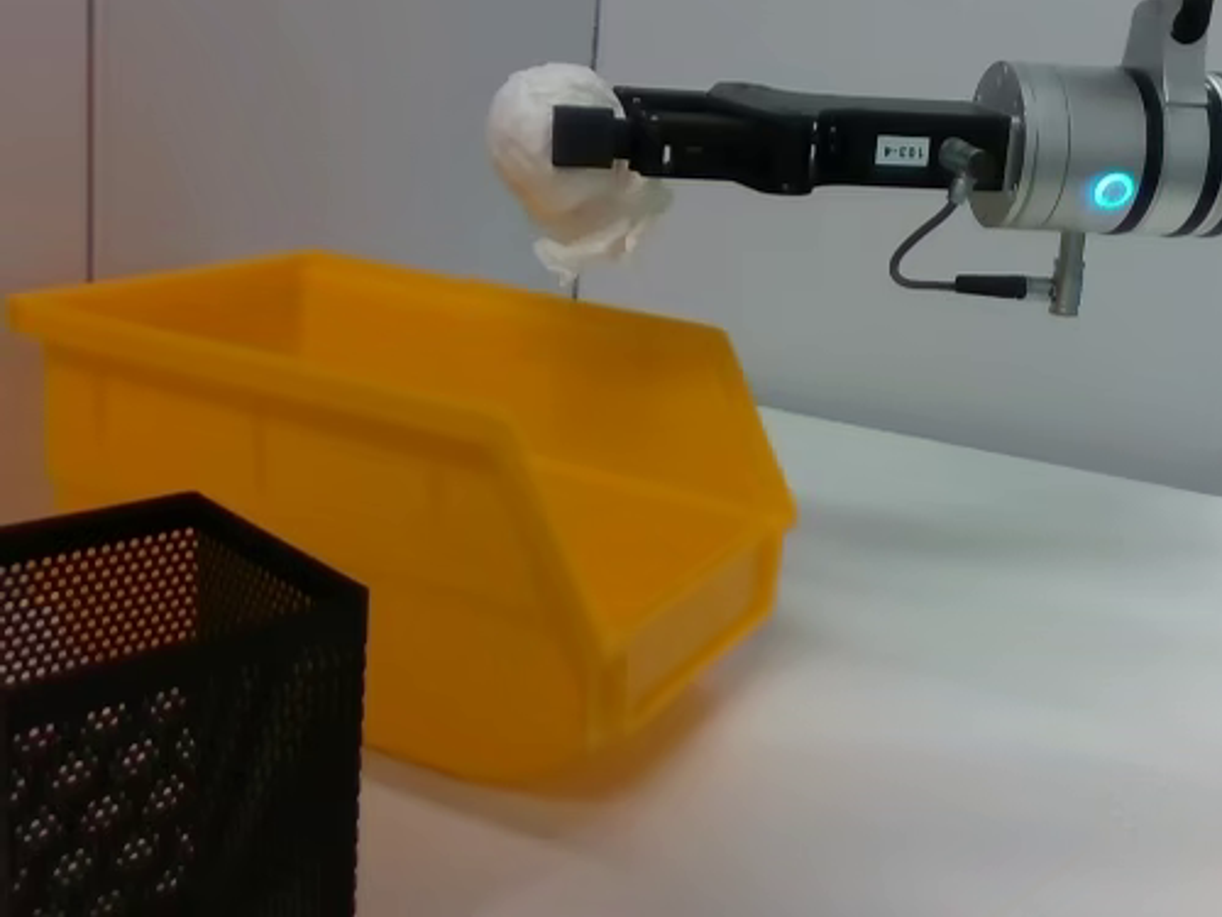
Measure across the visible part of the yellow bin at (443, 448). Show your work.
True span ≈ 23.6 cm
Edge pixels: (49, 449), (774, 588)
Span in pixels = √((774 - 49)² + (588 - 449)²) = 738 px
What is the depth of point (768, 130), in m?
0.48
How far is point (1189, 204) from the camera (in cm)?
51.8
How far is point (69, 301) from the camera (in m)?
0.47
